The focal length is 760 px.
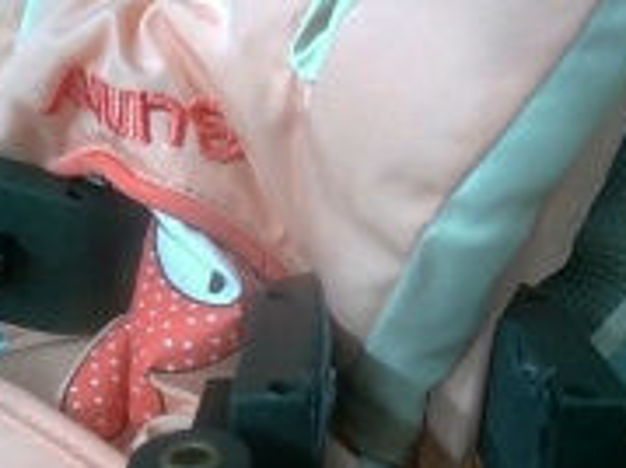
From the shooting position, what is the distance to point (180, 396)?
3.77 inches

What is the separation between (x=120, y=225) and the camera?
9.5 cm

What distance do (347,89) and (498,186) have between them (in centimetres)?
2.0

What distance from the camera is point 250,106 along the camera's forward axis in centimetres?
9.1

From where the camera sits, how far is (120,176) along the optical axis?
0.10 m

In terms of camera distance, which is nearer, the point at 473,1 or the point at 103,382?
the point at 473,1

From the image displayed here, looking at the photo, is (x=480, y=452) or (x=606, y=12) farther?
(x=480, y=452)

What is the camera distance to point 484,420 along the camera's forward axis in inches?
3.62

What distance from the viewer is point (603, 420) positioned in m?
0.07

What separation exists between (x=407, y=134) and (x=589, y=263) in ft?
0.13

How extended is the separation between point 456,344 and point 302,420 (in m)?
0.03

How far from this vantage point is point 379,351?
9.0cm

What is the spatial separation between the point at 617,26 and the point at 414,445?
5.4cm

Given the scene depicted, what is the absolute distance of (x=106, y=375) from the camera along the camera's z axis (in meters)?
0.10

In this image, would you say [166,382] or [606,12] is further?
[166,382]

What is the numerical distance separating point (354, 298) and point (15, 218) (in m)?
0.04

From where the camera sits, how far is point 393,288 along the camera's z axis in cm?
8.6

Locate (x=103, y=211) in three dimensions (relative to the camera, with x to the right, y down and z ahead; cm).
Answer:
(-2.5, -0.3, 9.2)

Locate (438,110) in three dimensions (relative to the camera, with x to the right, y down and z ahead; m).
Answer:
(0.013, -0.012, 0.079)

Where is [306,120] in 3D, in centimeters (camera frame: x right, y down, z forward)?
(-0.1, -1.3, 8.9)
